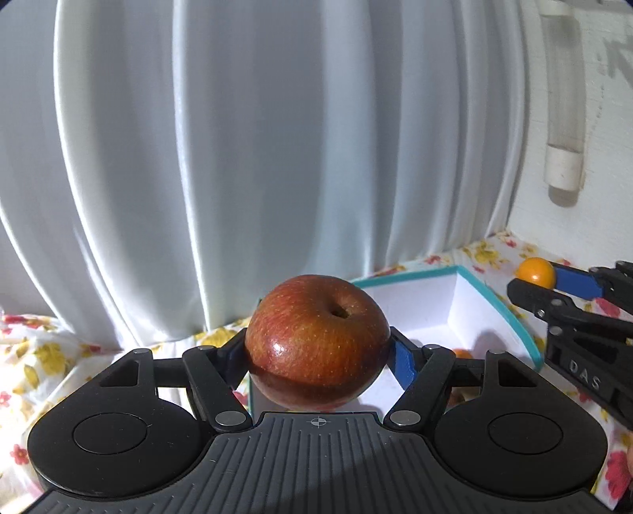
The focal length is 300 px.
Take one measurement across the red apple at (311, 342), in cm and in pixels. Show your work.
Actual span: about 5.8 cm
Edges: (245, 342), (389, 342)
Span in the image = 389 - 245 = 144 px
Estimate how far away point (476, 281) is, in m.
0.34
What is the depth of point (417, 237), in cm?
56.1
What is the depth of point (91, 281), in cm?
37.5
